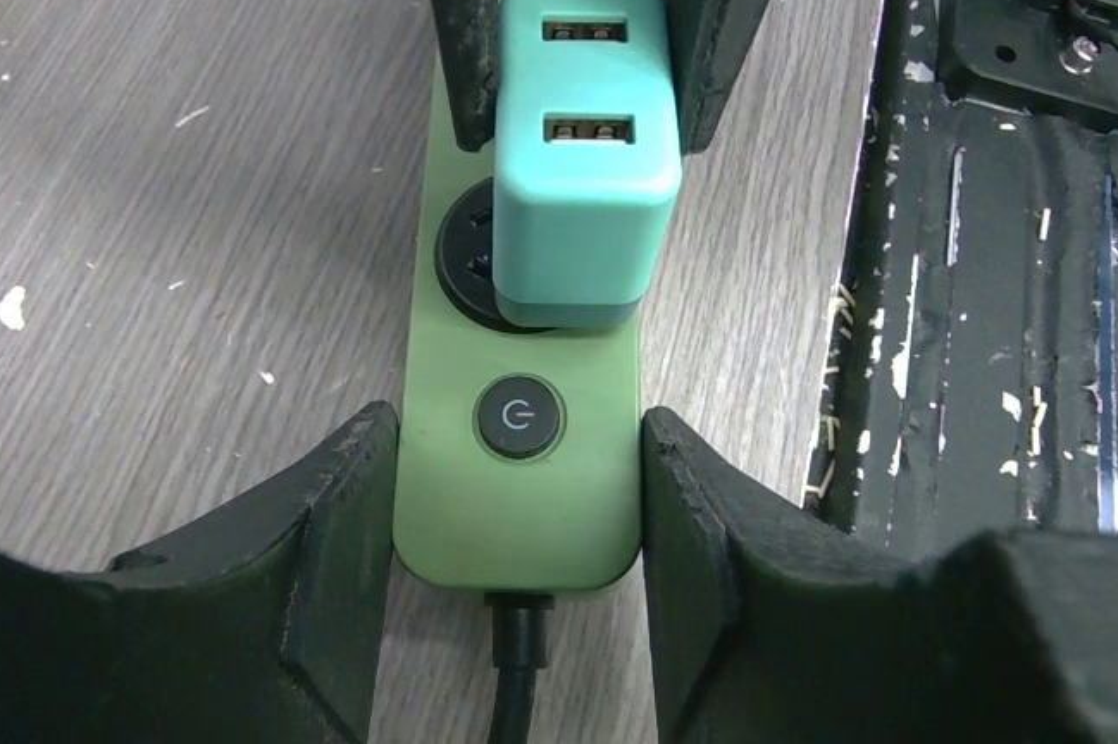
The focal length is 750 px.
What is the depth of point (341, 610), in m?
0.10
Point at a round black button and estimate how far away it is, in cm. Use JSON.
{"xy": [517, 417], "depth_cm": 13.5}
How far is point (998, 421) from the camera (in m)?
0.18
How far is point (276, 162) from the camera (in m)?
0.19
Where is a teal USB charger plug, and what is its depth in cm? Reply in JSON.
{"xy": [588, 154], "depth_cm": 10.1}
